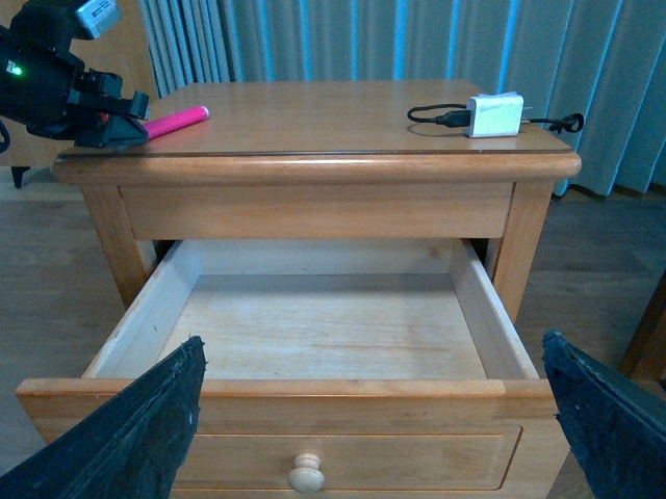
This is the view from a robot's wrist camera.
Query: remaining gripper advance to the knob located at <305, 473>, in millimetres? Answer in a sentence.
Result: The approach-axis offset between the TCP and the knob located at <305, 473> is 92 millimetres.
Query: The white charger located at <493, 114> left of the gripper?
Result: no
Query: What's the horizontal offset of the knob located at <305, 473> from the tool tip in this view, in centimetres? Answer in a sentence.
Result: Centering the tool tip on the knob located at <305, 473> calls for a sideways translation of 2.8 centimetres left.
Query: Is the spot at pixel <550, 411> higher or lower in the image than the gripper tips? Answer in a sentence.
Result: In the image, the spot at pixel <550, 411> appears lower than the gripper tips.
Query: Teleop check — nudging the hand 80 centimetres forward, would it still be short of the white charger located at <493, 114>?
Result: no
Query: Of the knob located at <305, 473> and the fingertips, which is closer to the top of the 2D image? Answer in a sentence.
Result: The fingertips are closer to the top edge than the knob located at <305, 473>.
